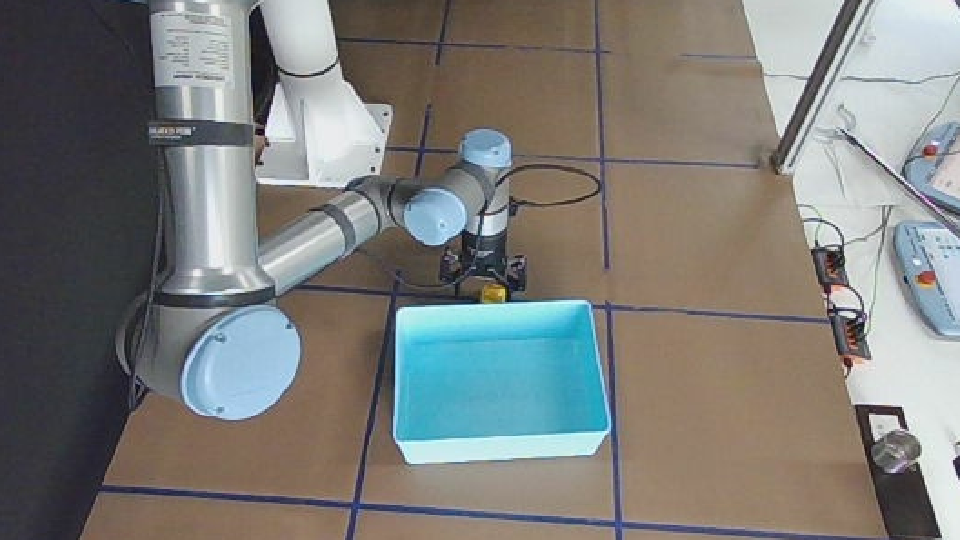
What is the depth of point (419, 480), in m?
1.045
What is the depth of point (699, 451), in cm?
107.5
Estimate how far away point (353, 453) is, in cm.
107.3
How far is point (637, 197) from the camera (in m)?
1.400
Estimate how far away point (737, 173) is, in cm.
144.5
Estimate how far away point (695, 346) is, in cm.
119.0
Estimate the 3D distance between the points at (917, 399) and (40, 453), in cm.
150.9
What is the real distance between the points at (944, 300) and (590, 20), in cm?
107.9
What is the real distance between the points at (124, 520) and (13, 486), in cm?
16.3
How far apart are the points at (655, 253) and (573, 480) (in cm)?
50.3
